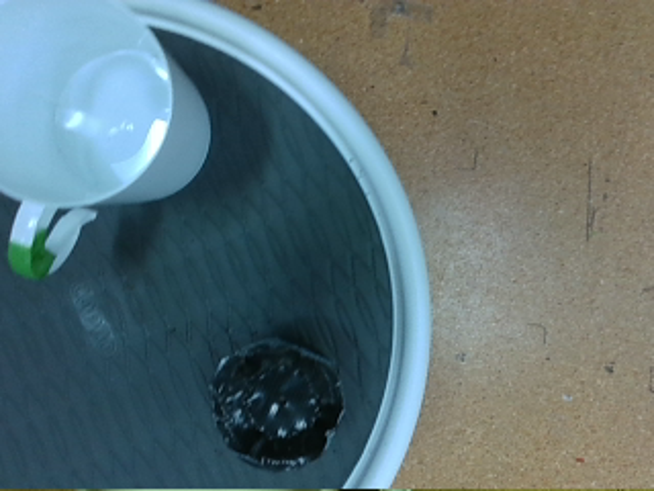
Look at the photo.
10 centimetres: is the pod at (x=276, y=399) farther than that from the camera? True or false?
true
Please tell me the depth of the point at (x=113, y=113) as seen from the camera. No need to be exact. Say it as you would aloud.
twenty-eight centimetres
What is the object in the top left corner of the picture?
A white cup or mug
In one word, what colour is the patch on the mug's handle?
Green
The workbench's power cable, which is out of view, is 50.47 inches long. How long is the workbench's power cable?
50.47 inches
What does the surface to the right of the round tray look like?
It is a speckled, cork-like tan surface with small dark scuffs and scratches.
